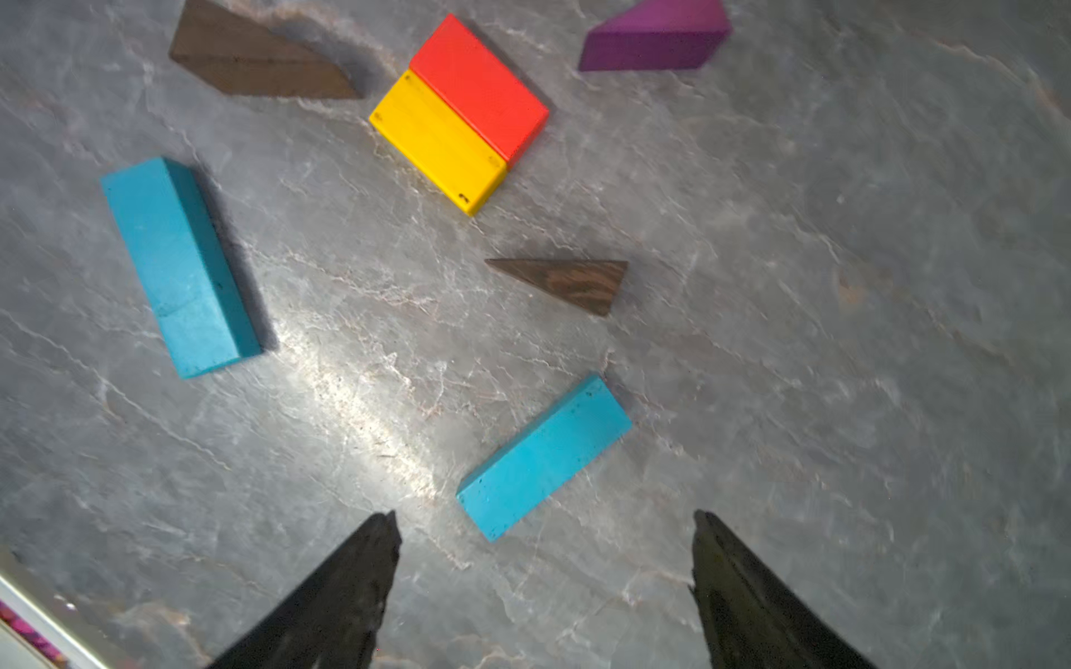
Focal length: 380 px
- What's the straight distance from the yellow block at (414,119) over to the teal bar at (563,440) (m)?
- 0.158m
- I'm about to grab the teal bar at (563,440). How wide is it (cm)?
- 3.2cm
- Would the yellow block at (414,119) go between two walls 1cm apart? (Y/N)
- N
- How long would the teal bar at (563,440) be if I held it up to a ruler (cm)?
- 9.0cm
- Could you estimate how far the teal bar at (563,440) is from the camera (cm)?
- 18.7cm
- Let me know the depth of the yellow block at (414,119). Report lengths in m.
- 0.172m
